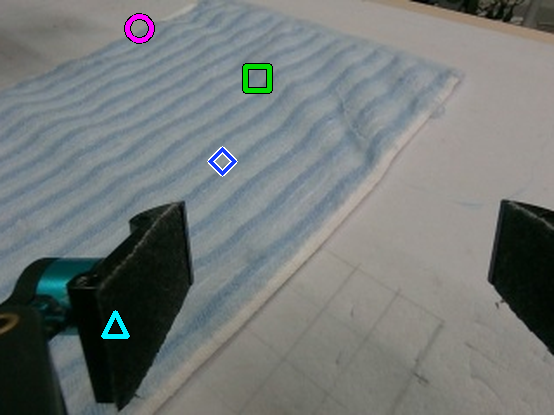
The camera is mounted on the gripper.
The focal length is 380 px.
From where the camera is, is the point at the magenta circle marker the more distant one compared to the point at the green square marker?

Yes.

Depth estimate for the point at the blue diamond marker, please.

0.212 m.

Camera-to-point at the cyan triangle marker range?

0.069 m.

